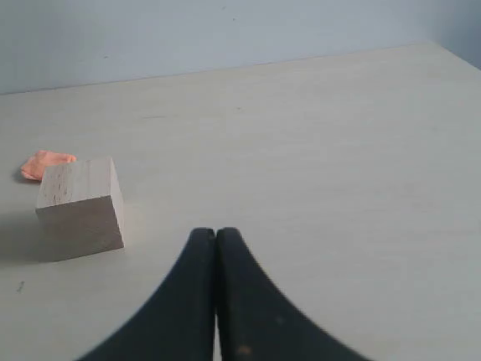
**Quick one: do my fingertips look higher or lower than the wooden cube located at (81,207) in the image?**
The fingertips are lower in the image.

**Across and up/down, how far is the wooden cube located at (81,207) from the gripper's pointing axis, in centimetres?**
Go 10.3 cm to the left and 9.0 cm down.

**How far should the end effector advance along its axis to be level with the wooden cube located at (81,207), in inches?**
Approx. 7.6 in.

